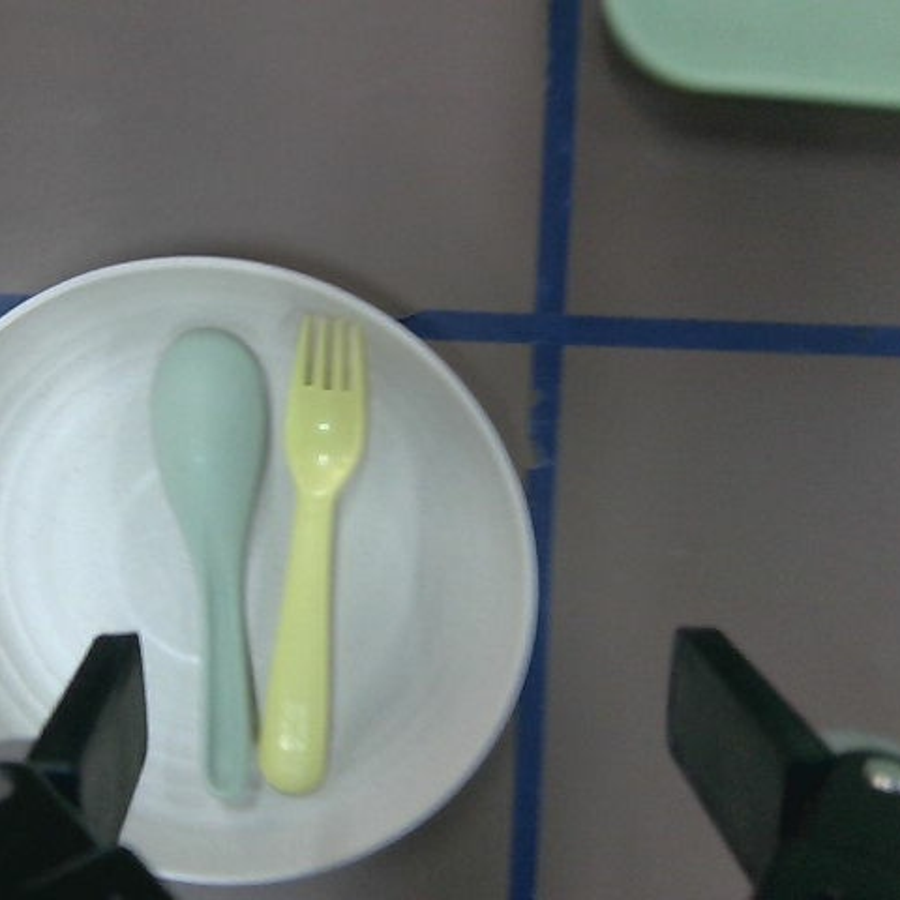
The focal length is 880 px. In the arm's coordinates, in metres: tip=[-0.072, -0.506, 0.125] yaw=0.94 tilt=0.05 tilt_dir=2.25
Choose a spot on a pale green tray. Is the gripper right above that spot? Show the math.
Pale green tray: pixel (820, 51)
Where the gripper would land: (380, 497)
Offset right in the image ≈ 0.135 m
Offset up in the image ≈ 0.138 m
Image right, in the arm's axes = (cos(yaw), sin(yaw)) = (cos(0.94), sin(0.94)) = (0.590, 0.808)
Image up, in the arm's axes = (-sin(yaw), cos(yaw)) = (-0.808, 0.590)
Move = offset right × image right + offset up × image up = 0.135 × (0.590, 0.808) + 0.138 × (-0.808, 0.590) = (-0.032, 0.191) m
New position = tip + move = (-0.072, -0.506) + (-0.032, 0.191) = (-0.104, -0.315) m
Length of the move = √((-0.032)² + 0.191²) = 0.194 m
Lined up (within 0.02 m)? 0.194 ≥ 0.02, so no
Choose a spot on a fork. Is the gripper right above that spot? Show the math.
Fork: pixel (329, 392)
Where the gripper would land: (380, 497)
Offset right in the image ≈ -0.016 m
Offset up in the image ≈ 0.037 m
Image right, in the arm's axes = (cos(yaw), sin(yaw)) = (cos(0.94), sin(0.94)) = (0.590, 0.808)
Image up, in the arm's axes = (-sin(yaw), cos(yaw)) = (-0.808, 0.590)
Move = offset right × image right + offset up × image up = -0.016 × (0.590, 0.808) + 0.037 × (-0.808, 0.590) = (-0.039, 0.009) m
New position = tip + move = (-0.072, -0.506) + (-0.039, 0.009) = (-0.111, -0.497) m
Length of the move = √((-0.039)² + 0.009²) = 0.040 m
Lined up (within 0.02 m)? 0.040 ≥ 0.02, so no
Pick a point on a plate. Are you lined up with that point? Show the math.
Plate: pixel (32, 539)
Where the gripper would land: (380, 497)
Offset right in the image ≈ -0.115 m
Offset up in the image ≈ -0.011 m
Image right, in the arm's axes = (cos(yaw), sin(yaw)) = (cos(0.94), sin(0.94)) = (0.590, 0.808)
Image up, in the arm's axes = (-sin(yaw), cos(yaw)) = (-0.808, 0.590)
Move = offset right × image right + offset up × image up = -0.115 × (0.590, 0.808) + (-0.011) × (-0.808, 0.590) = (-0.059, -0.099) m
New position = tip + move = (-0.072, -0.506) + (-0.059, -0.099) = (-0.131, -0.605) m
Length of the move = √((-0.059)² + (-0.099)²) = 0.115 m
Lined up (within 0.02 m)? 0.115 ≥ 0.02, so no
